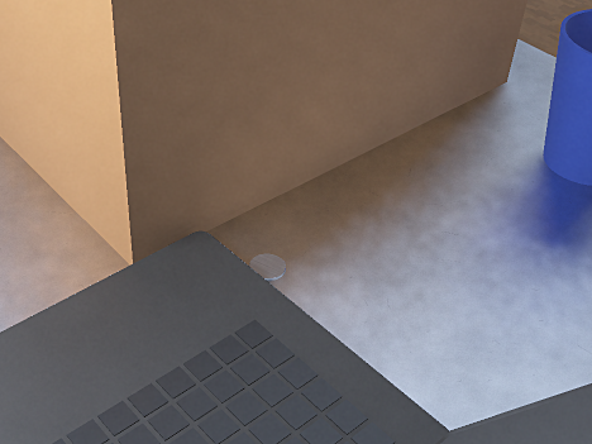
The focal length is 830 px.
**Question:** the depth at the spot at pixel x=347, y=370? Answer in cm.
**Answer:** 47.7

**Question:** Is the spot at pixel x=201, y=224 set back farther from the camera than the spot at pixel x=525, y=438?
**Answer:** Yes.

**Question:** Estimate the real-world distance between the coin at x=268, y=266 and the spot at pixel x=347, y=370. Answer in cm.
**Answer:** 10.4

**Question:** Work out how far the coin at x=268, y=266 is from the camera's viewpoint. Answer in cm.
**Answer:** 55.3

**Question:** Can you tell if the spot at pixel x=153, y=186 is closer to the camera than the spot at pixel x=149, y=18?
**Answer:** No.

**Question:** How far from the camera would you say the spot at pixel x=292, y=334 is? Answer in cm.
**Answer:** 49.4

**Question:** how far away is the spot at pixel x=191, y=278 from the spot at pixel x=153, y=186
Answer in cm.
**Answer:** 6.3

